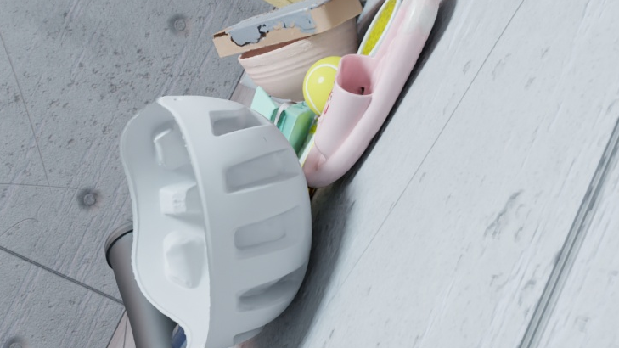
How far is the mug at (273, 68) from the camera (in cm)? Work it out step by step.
Edge pixels: (239, 57), (299, 97)
Physical span ≈ 11.5 cm
Span in the image = √((299 - 239)² + (97 - 57)²) = 72 px
Focal length ≈ 780 px
Depth = focal length × physical span / span in the image = 780 × 11.5 / 72 = 124.6 cm
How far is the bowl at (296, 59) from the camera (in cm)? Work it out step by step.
Edge pixels: (239, 64), (357, 26)
Physical span ≈ 15.0 cm
Span in the image = √((357 - 239)² + (64 - 26)²) = 124 px
Depth = focal length × physical span / span in the image = 780 × 15.0 / 124 = 94.4 cm
